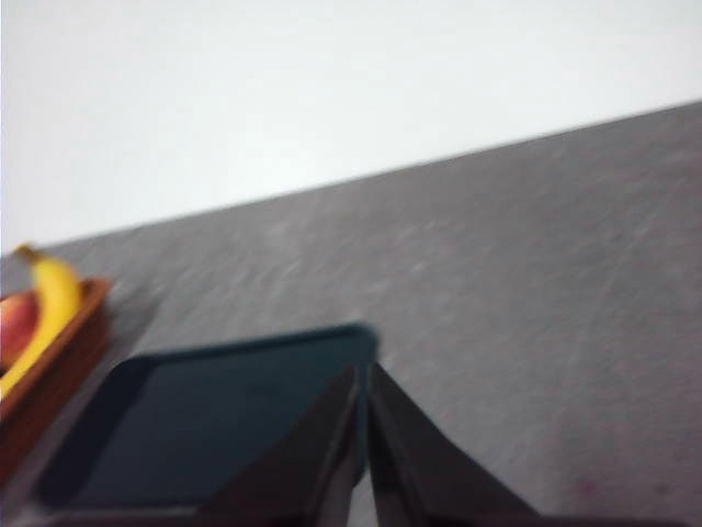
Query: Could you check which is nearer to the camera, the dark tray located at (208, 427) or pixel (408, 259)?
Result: dark tray located at (208, 427)
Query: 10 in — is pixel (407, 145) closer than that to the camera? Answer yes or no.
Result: no
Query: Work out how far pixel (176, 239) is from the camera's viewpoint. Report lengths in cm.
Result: 74.9
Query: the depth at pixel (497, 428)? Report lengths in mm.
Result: 327
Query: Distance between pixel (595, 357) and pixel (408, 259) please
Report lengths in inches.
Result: 8.6
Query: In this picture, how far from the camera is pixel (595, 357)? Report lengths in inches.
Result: 13.9
